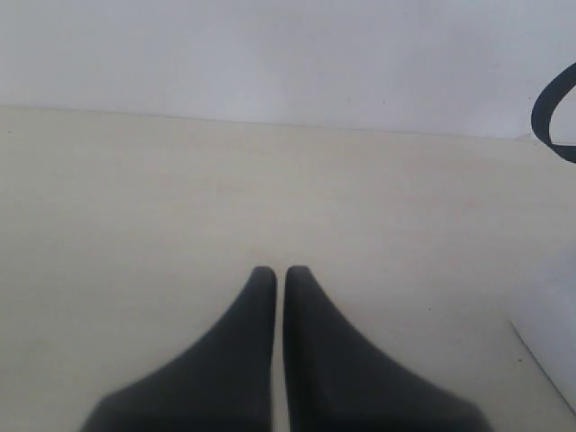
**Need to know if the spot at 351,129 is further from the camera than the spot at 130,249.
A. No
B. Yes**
B

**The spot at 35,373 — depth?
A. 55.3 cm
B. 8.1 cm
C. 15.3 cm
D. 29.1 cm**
D

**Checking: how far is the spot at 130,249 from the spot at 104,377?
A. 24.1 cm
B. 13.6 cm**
B

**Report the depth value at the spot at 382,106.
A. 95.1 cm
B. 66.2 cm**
B

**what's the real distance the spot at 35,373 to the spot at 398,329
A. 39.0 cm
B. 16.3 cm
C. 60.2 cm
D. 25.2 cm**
D

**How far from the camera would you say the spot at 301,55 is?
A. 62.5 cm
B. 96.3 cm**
A

